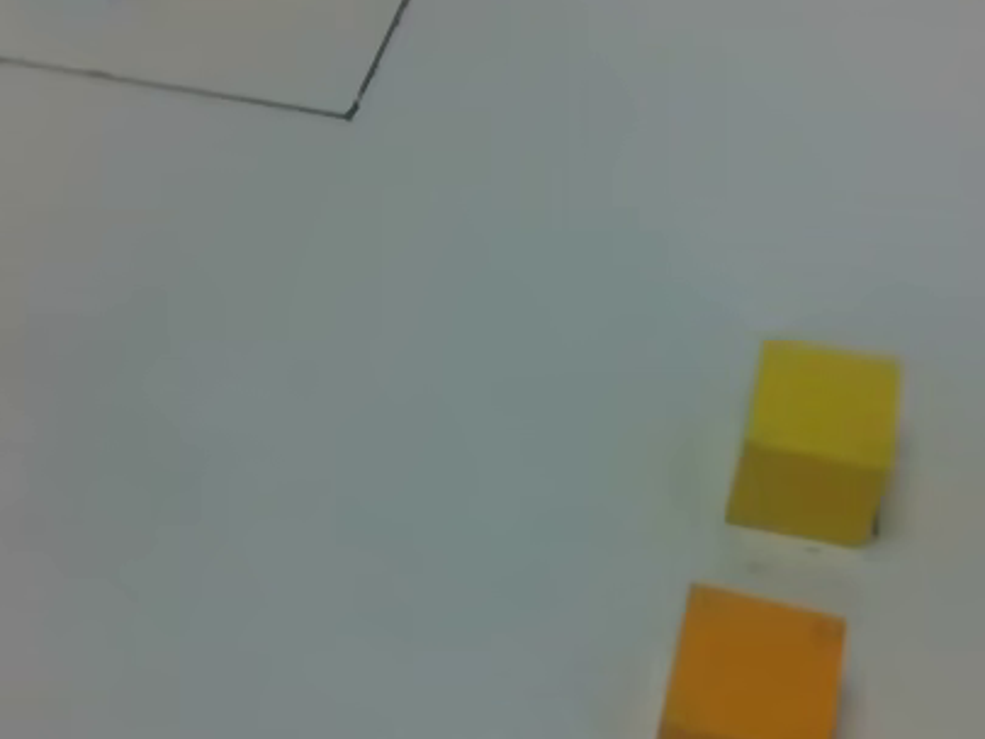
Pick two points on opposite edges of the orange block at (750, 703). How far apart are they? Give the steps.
Physical size ~ 4.0 cm
Edge pixels: (670, 686), (834, 722)
Apparent size = sqrt((834 - 670)**2 + (722 - 686)**2) = 168 px
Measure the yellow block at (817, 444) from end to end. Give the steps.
Physical size ~ 5.5 cm
Edge pixels: (800, 537), (836, 350)
Apparent size = sqrt((836 - 800)**2 + (537 - 350)**2) = 190 px
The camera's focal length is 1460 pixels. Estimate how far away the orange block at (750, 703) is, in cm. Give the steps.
Distance = focal length * physical size / apparent size = 1460 * 4.0 / 168 = 34.8 cm
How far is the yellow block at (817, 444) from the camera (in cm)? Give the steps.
Distance = focal length * physical size / apparent size = 1460 * 5.5 / 190 = 42.3 cm
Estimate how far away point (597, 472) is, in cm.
44.7
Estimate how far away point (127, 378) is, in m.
0.47
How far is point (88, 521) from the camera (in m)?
0.43
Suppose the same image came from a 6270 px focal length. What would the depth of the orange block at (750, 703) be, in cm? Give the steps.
Distance = focal length * physical size / apparent size = 6270 * 4.0 / 168 = 149.3 cm
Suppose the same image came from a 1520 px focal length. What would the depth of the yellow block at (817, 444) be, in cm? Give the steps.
Distance = focal length * physical size / apparent size = 1520 * 5.5 / 190 = 44.0 cm
